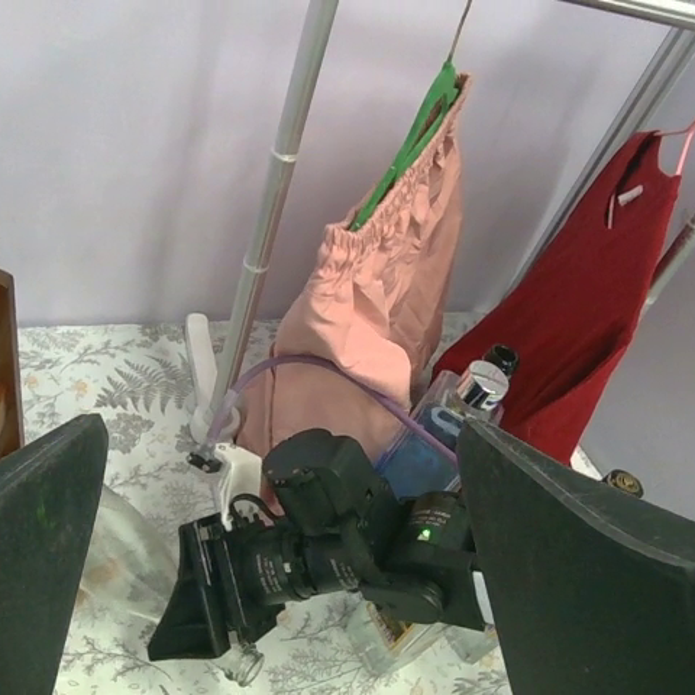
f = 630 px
Compared with the fingertips, the black cap located at column 501, row 355 sits off to the side by 18.4 centimetres to the right.
From the viewpoint of this photo, the black cap located at column 501, row 355 is 54.6 centimetres away.
